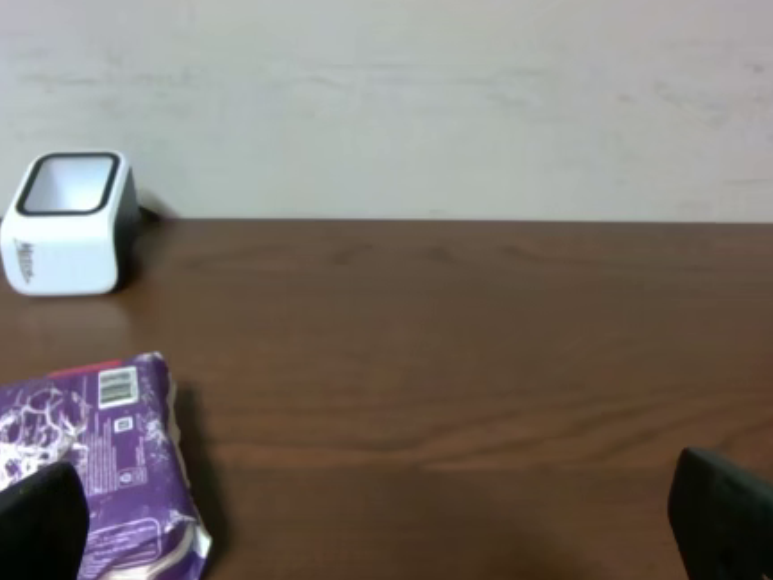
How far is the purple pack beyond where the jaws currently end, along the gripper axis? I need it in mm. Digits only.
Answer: 147
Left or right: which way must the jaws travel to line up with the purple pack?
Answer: left
